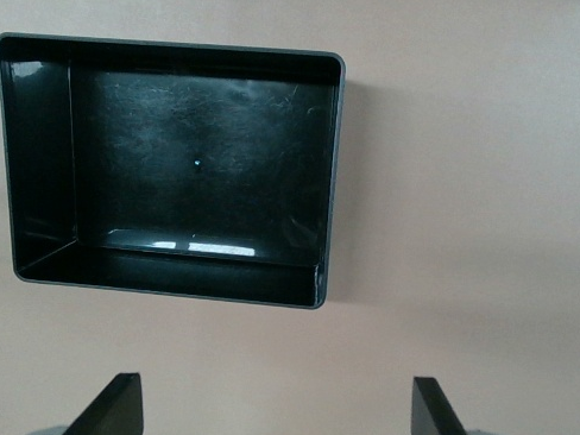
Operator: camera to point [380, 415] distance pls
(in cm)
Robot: 58.3 cm
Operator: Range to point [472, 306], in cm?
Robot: 53.8 cm
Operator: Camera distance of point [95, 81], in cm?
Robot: 53.3 cm
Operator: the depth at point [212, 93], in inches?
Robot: 20.5 in
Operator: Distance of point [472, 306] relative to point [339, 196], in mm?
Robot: 207 mm
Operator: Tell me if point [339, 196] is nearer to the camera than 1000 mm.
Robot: yes
